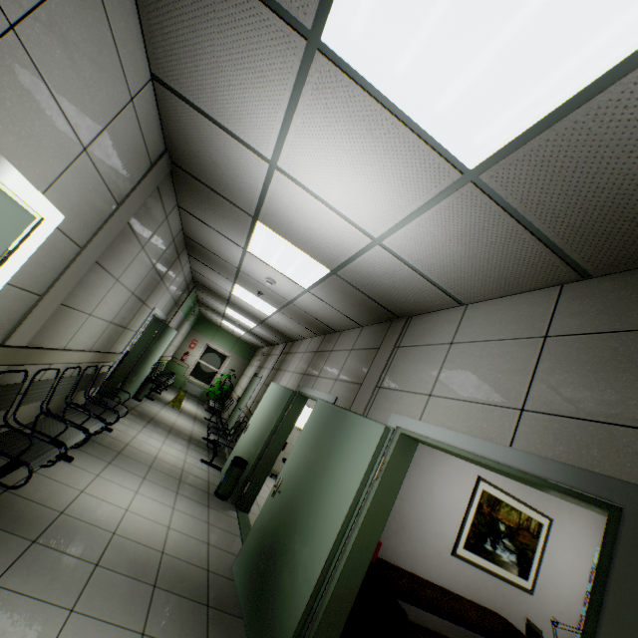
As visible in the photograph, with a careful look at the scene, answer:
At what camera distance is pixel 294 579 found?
2.56m

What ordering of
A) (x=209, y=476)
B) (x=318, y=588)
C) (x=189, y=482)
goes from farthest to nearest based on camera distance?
(x=209, y=476) → (x=189, y=482) → (x=318, y=588)

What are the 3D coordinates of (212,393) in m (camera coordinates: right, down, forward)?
(-4.48, 3.13, 13.45)

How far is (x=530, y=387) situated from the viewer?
1.86 metres

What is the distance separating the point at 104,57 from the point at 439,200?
6.84ft

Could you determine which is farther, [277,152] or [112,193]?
[112,193]

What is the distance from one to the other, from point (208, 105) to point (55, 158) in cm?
100

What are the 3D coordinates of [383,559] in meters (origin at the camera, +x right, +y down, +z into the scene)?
(0.64, 2.38, 3.15)

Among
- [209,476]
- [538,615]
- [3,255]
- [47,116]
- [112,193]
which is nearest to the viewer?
[47,116]

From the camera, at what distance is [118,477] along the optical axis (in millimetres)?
4105

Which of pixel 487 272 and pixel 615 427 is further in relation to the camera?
pixel 487 272

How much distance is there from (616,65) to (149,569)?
4.35 m

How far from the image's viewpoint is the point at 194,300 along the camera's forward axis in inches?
404

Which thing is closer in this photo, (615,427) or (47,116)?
(615,427)

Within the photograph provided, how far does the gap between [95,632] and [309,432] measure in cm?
224

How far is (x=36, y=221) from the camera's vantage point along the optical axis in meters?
2.04

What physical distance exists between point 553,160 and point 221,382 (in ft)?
45.2

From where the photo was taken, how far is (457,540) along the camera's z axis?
3.53m

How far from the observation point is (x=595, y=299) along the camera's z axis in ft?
5.94

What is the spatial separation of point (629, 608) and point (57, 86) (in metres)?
3.27

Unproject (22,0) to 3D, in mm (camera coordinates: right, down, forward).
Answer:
(-1193, -1281, 1283)

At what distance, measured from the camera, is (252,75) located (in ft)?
5.89

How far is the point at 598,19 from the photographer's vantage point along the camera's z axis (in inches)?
39.2
